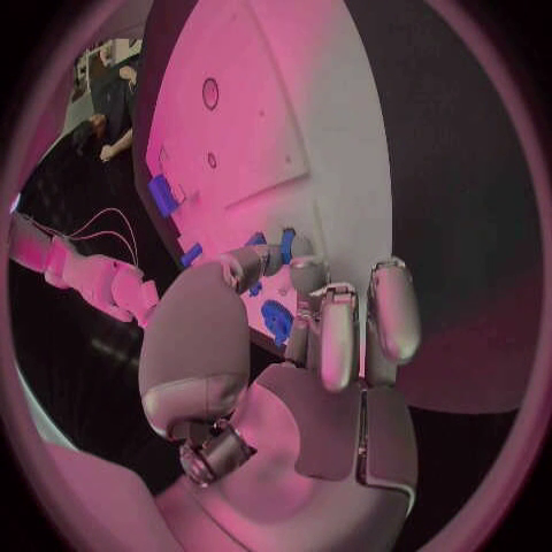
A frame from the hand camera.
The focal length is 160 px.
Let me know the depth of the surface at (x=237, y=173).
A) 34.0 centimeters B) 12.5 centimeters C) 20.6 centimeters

B

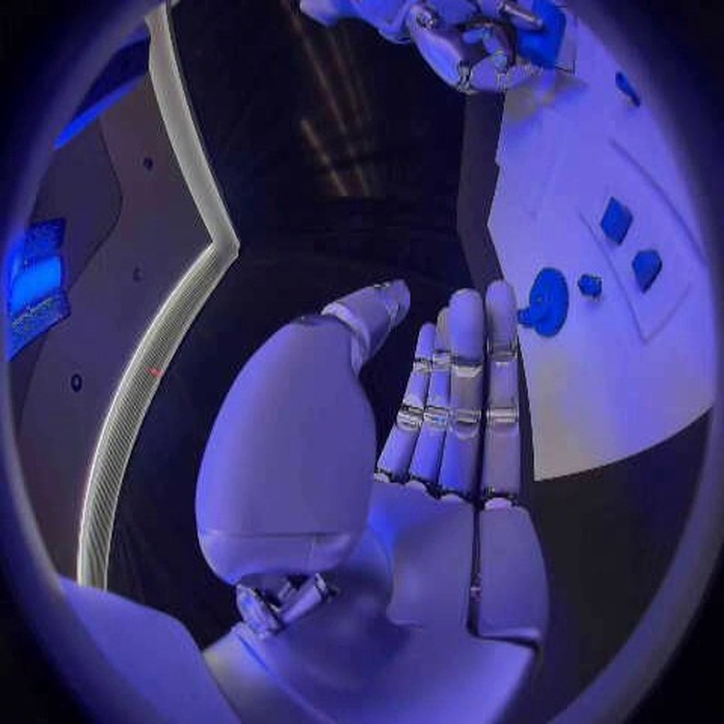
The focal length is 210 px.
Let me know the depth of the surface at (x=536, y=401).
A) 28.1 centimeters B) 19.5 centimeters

B

